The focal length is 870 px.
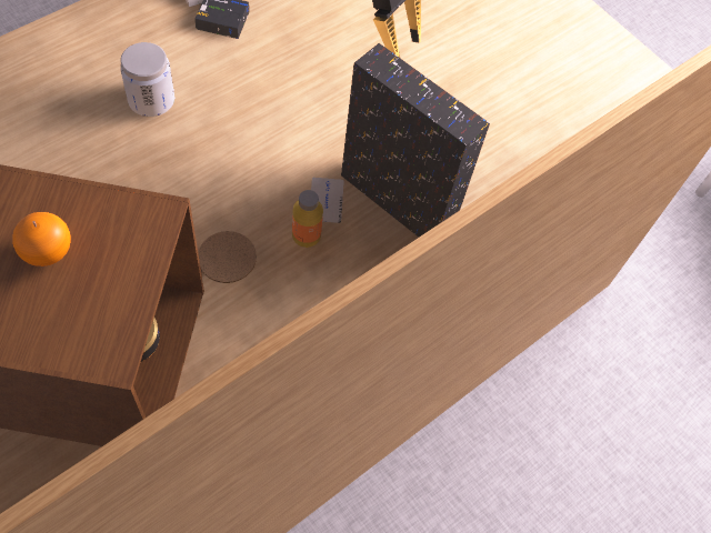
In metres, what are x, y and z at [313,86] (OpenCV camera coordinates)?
(-0.075, -0.327, 1.563)

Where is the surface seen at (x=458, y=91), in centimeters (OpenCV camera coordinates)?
(18.8, -32.1, 158.4)

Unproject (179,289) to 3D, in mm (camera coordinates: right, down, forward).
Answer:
(-272, 35, 1341)

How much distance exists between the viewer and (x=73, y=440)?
1218mm

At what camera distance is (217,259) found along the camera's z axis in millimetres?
1374

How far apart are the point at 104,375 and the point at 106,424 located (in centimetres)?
15.8

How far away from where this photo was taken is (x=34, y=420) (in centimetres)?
116.1

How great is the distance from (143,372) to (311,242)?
0.331m

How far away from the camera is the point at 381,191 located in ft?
4.634

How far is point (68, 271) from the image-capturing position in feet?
3.458

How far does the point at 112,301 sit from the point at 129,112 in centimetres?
56.6

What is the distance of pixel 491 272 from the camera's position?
1311 mm

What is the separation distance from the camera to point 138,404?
1040 mm

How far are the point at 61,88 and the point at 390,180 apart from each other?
0.615 meters

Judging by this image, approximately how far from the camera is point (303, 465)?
1.476 meters

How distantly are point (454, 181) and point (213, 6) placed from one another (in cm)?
64.5

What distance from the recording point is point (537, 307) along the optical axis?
5.838 feet
